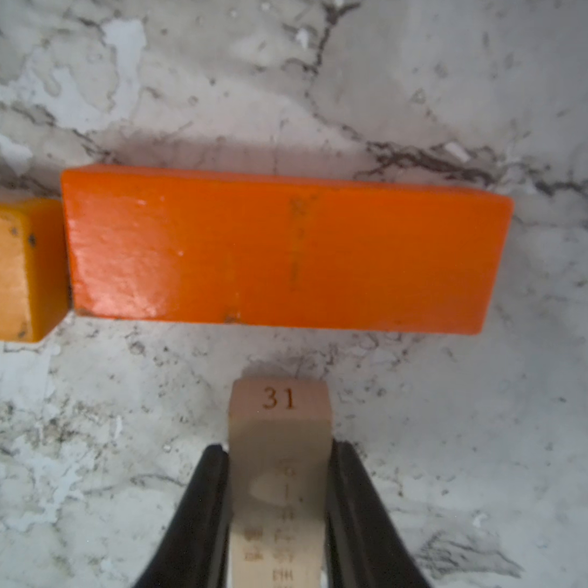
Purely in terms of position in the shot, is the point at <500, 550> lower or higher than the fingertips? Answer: lower
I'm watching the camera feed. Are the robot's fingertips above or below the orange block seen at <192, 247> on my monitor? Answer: below
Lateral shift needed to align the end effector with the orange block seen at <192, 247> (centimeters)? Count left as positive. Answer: +1.6
